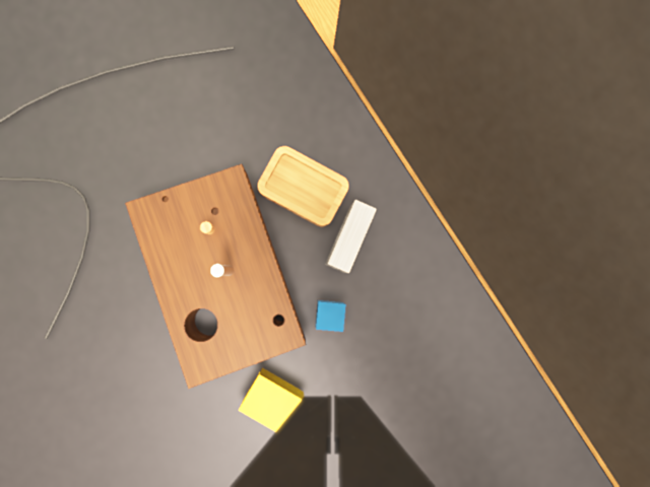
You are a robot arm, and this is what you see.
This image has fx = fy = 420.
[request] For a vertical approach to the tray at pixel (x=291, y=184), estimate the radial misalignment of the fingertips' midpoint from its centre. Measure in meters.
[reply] Approx. 0.129 m
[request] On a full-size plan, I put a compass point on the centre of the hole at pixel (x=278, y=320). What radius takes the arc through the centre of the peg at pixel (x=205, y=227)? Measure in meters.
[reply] Approx. 0.107 m
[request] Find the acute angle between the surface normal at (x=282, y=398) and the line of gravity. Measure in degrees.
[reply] Approx. 0°
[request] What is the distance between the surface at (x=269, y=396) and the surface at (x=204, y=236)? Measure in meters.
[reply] Approx. 0.161 m
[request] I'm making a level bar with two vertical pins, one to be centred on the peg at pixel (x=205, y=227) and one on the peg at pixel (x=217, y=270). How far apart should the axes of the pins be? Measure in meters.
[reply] Approx. 0.043 m
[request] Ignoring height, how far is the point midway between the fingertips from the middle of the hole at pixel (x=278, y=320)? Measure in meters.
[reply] Approx. 0.030 m
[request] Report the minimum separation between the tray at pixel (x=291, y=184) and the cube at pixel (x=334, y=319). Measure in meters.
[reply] Approx. 0.076 m
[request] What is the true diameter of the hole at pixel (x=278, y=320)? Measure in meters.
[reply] Approx. 0.011 m
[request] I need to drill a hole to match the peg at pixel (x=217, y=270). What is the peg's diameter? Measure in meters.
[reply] Approx. 0.010 m
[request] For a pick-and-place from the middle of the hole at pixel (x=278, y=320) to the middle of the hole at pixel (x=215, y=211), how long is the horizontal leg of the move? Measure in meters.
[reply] Approx. 0.118 m
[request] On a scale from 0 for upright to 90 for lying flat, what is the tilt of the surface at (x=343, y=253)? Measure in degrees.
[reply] Approx. 90°
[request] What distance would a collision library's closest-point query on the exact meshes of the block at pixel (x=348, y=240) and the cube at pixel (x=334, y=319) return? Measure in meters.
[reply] Approx. 0.030 m
